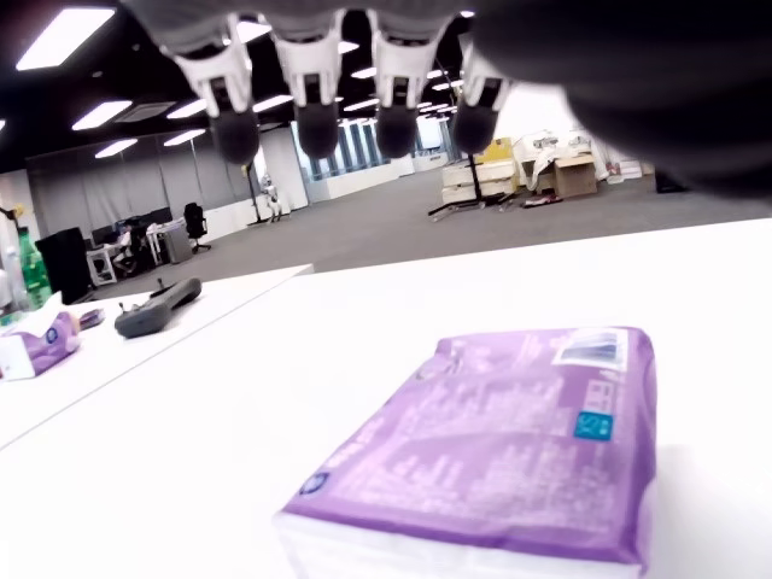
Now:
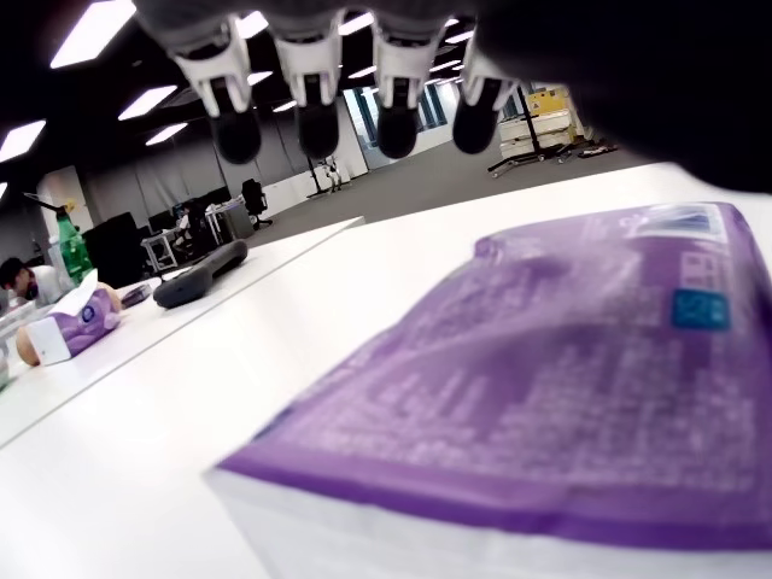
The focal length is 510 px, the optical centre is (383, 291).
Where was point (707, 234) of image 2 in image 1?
[612, 364]
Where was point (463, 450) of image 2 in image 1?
[452, 504]
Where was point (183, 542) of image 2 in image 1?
[190, 562]
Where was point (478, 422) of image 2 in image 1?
[458, 489]
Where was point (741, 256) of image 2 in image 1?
[633, 382]
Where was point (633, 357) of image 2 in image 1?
[547, 456]
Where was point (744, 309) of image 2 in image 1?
[622, 426]
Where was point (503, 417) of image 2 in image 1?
[473, 487]
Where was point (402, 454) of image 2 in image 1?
[416, 506]
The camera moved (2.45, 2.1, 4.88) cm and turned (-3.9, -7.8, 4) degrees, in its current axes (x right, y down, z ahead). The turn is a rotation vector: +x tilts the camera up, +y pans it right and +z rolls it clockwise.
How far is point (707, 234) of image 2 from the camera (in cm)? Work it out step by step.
In image 1: (612, 364)
Lens distortion: too large to triangulate
Depth: about 9.5 cm
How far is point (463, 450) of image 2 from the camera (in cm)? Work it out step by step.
In image 1: (452, 504)
Lens distortion: too large to triangulate
Depth: about 6.2 cm
